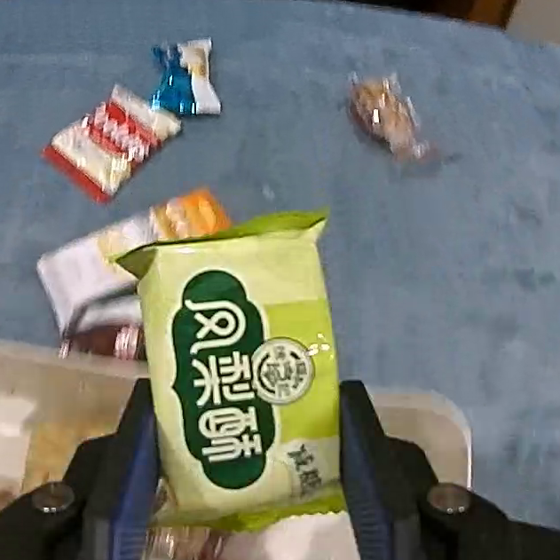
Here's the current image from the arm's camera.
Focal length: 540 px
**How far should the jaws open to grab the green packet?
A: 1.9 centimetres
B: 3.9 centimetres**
B: 3.9 centimetres

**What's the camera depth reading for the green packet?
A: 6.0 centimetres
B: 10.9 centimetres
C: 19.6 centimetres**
B: 10.9 centimetres

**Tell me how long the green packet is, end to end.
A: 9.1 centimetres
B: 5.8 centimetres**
B: 5.8 centimetres

